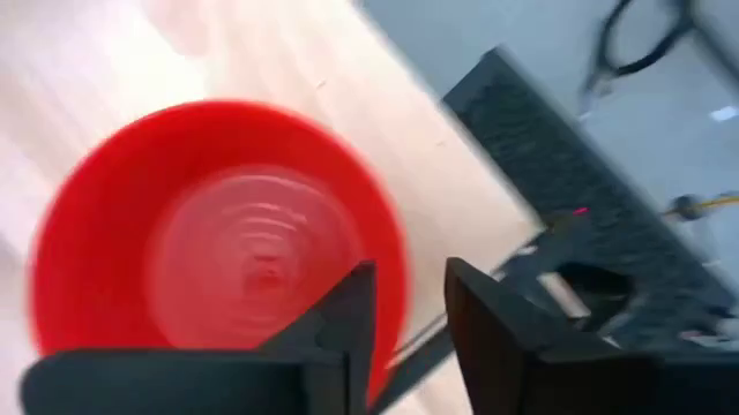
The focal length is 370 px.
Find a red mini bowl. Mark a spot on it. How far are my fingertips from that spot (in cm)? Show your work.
Where the fingertips would meet: at (408, 272), depth ≈ 10.9 cm
Red mini bowl: at (222, 212), depth ≈ 14.8 cm
Forward = object depth - fingertip depth = 14.8 - 10.9 = 3.9 cm
Right of the fingertips ≈ -7.0 cm
Down from the fingertips ≈ -1.7 cm
Distance = sqrt(forward^2 + right^2 + down^2) = sqrt(3.9^2 + (-7.0)^2 + (-1.7)^2) = 8.2 cm
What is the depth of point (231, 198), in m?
0.148
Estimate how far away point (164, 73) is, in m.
0.167
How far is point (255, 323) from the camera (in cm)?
15.2
